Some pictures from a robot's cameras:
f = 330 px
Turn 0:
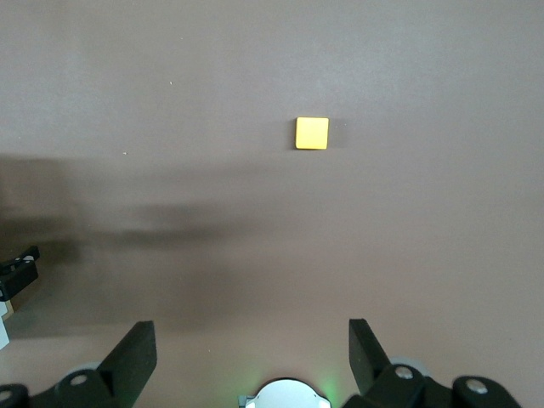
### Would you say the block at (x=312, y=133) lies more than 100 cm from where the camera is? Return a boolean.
false

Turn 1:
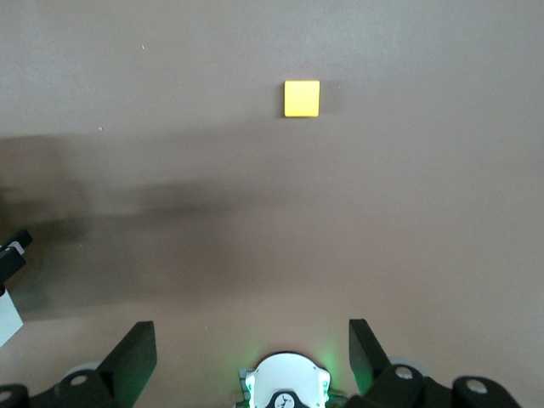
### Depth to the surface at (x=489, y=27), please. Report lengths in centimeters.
~47.7 cm

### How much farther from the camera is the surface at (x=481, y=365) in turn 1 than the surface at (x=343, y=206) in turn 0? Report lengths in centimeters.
9.3 cm

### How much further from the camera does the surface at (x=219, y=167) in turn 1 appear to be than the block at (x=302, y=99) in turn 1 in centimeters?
~8.3 cm

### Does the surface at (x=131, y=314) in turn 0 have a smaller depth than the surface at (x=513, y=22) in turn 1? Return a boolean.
false

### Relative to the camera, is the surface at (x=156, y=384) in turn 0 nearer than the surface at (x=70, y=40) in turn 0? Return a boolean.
false

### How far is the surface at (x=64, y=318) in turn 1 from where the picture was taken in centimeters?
~69.9 cm

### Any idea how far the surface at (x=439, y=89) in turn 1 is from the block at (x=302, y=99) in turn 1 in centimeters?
~21.9 cm

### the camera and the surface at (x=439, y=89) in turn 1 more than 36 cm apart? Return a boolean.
true

